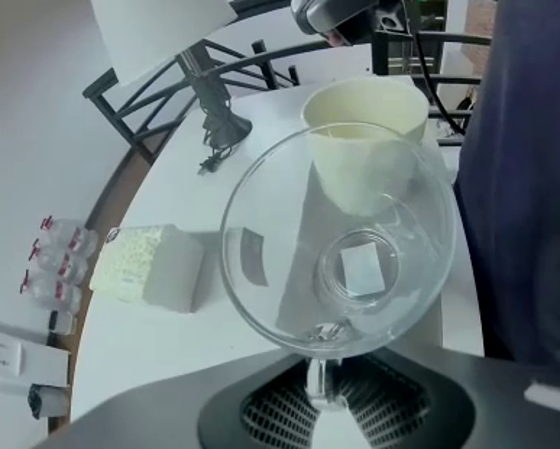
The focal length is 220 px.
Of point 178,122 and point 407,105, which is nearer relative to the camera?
point 407,105

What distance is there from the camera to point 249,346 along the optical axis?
223 mm

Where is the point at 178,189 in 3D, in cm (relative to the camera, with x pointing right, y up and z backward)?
(-19.6, 6.7, -41.3)

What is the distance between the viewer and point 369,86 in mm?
146

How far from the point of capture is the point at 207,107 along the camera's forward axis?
391 mm

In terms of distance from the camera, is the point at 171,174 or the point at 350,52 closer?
the point at 171,174

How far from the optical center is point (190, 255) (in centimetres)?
27.9

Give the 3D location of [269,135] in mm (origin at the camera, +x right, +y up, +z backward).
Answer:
(-23, 170, -406)

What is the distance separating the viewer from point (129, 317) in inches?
11.85

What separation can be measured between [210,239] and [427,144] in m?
0.358

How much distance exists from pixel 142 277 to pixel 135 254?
0.034 meters

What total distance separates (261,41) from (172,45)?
11.254 ft

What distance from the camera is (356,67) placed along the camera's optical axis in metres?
2.919

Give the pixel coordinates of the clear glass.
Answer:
(339,245)

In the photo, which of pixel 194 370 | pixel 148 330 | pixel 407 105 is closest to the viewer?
pixel 407 105

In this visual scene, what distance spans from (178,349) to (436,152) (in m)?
0.447

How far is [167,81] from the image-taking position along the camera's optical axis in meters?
2.312

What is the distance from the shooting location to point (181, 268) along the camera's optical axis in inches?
10.39
